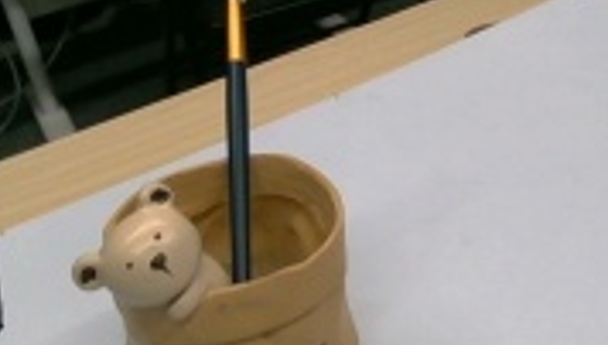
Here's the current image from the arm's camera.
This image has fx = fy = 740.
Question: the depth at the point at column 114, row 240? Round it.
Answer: Somewhere near 20 cm.

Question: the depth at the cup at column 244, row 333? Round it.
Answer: Somewhere near 22 cm.

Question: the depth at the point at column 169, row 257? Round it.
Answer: Somewhere near 19 cm.

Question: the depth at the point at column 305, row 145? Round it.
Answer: Somewhere near 39 cm.

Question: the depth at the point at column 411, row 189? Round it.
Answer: Somewhere near 35 cm.

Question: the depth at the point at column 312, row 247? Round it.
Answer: Somewhere near 26 cm.

